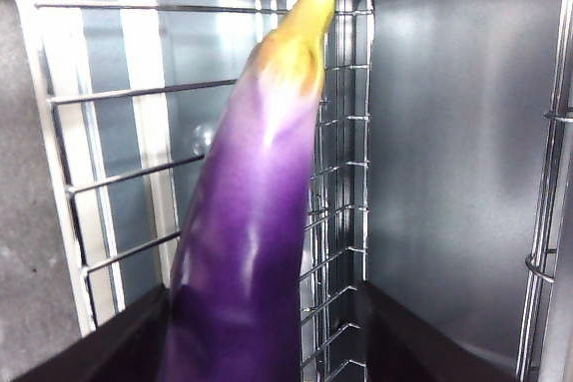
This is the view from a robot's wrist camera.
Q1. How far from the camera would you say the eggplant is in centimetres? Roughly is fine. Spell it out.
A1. eleven centimetres

